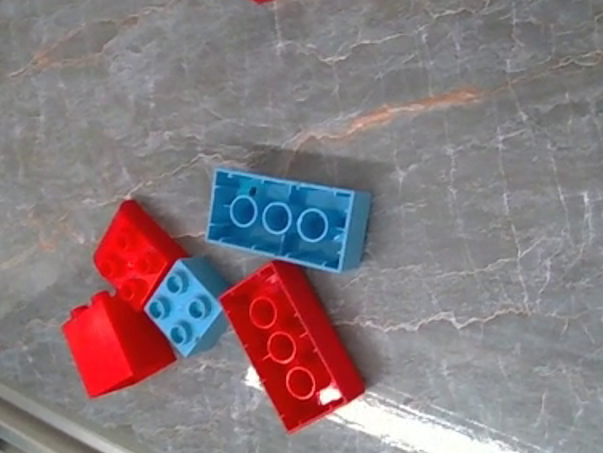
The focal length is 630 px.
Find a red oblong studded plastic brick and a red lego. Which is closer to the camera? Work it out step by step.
Red oblong studded plastic brick: pixel (135, 256), depth ≈ 29.2 cm
Red lego: pixel (277, 314), depth ≈ 25.2 cm
Compare the depths: 25.2 < 29.2
Closer: red lego
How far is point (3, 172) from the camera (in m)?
0.361
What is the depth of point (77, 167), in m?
0.332
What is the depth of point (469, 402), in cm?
24.0
